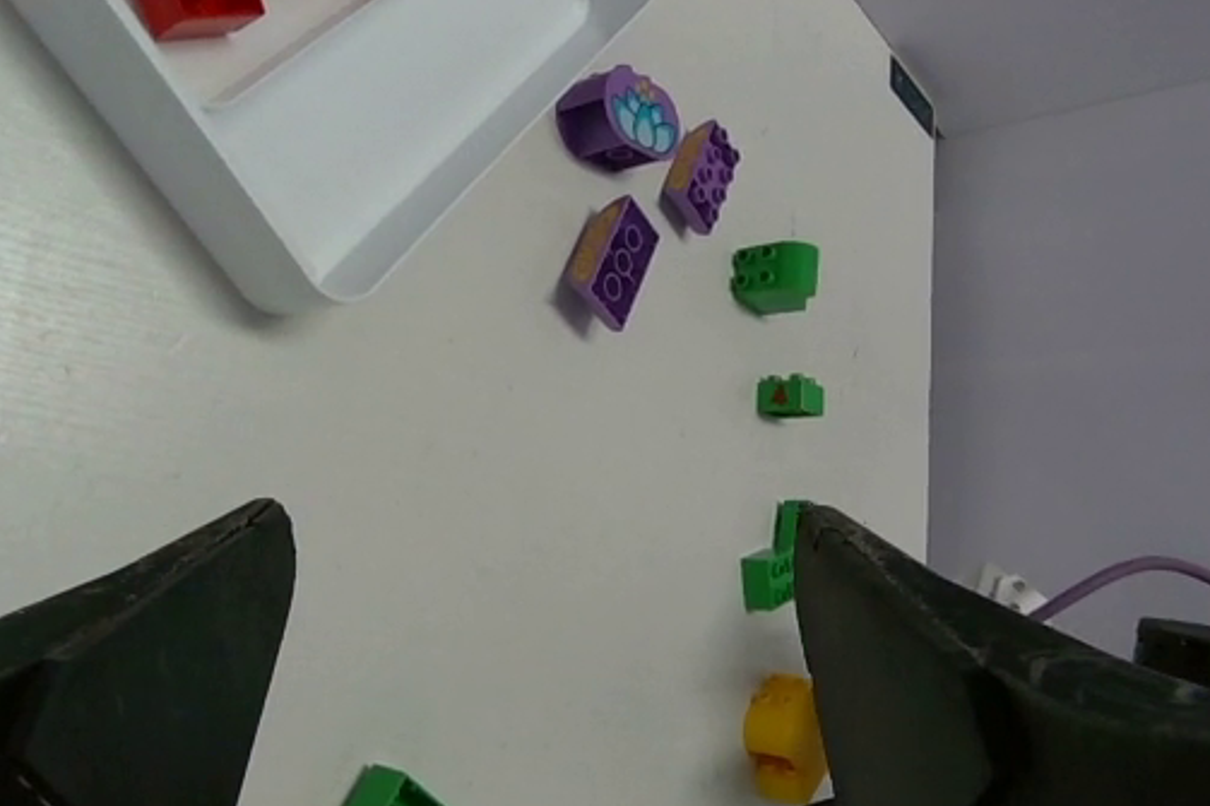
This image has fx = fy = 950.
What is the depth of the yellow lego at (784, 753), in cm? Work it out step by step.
True size ~ 7.7 cm
Edge pixels: (770, 678), (795, 805)
Apparent size = sqrt((795 - 770)**2 + (805 - 678)**2) = 129 px
Distance from the camera = focal length * true size / apparent size = 950 * 7.7 / 129 = 56.7 cm
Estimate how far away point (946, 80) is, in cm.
86.5
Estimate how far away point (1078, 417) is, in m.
0.828
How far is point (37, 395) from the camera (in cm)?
27.6
